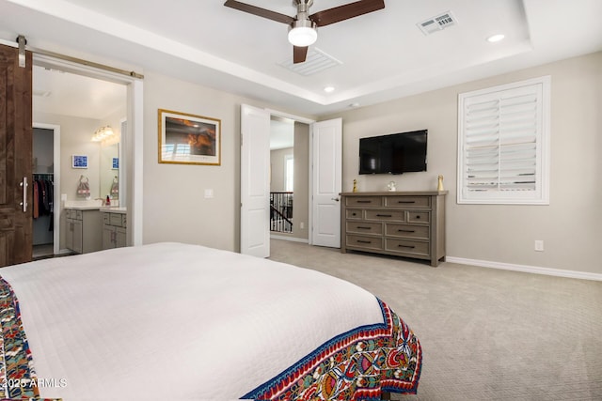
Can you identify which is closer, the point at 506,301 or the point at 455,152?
the point at 506,301

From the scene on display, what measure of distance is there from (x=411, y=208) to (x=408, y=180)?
728 millimetres

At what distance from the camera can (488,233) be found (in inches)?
157

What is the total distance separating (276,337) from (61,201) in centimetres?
633

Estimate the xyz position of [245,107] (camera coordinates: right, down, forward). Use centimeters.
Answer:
(-82, -136, 438)

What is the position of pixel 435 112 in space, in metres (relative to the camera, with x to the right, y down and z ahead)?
(1.99, -1.31, 4.46)

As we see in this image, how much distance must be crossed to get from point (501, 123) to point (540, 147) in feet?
1.75

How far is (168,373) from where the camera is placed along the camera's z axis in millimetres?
634

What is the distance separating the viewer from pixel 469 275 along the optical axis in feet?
11.6

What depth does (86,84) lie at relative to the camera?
4273mm

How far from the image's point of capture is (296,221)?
6.36 m

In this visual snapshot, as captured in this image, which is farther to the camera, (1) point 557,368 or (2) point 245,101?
(2) point 245,101

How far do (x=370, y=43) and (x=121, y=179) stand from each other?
4743mm

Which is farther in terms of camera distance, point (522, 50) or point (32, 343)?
point (522, 50)

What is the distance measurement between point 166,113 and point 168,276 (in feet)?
9.92

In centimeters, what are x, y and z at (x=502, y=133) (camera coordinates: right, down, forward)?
(260, -86, 387)

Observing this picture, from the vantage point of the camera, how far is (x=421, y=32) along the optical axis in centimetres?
311

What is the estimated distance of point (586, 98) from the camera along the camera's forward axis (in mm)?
3373

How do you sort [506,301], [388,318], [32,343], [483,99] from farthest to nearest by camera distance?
[483,99]
[506,301]
[388,318]
[32,343]

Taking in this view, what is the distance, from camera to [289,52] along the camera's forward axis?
11.6ft

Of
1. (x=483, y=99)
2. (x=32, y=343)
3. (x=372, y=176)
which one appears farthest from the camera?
(x=372, y=176)

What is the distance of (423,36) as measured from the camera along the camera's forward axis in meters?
3.18

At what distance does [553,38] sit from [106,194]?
7264 mm
